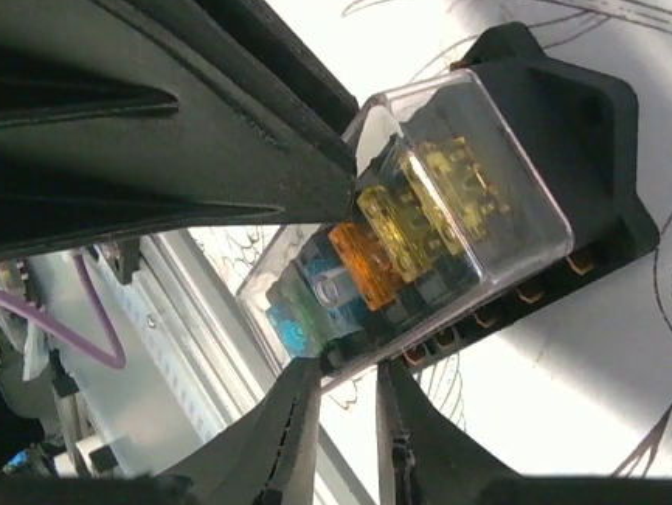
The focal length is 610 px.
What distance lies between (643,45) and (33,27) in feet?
0.311

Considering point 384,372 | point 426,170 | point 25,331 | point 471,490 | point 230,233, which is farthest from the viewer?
point 25,331

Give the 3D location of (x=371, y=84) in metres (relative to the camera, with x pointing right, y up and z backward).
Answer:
(0.009, 0.043, -0.162)

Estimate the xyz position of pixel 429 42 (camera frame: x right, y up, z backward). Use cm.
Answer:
(2.1, 4.8, -14.2)

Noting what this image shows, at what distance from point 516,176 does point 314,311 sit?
0.057 m

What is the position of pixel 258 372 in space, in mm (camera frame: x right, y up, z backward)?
(-38, -59, -298)

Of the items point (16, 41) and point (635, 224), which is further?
point (635, 224)

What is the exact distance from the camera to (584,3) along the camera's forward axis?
0.362 feet

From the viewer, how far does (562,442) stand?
0.148 metres

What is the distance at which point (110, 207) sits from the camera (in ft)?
0.343

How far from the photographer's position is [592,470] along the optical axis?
5.61 inches

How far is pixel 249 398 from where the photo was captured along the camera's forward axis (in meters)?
0.311

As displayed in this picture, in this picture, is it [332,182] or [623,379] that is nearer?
[332,182]

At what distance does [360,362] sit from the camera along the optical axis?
134 millimetres

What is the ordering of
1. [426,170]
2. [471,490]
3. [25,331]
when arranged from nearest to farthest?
[471,490]
[426,170]
[25,331]

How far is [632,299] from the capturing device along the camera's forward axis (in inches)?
4.73

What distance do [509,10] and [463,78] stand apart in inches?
0.95

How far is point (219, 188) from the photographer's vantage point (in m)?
0.106

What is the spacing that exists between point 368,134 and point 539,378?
0.252ft

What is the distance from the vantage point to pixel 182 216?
0.349ft

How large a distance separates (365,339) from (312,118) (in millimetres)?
51

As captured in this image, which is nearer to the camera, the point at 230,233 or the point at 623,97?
the point at 623,97

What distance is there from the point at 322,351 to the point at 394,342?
0.084 feet
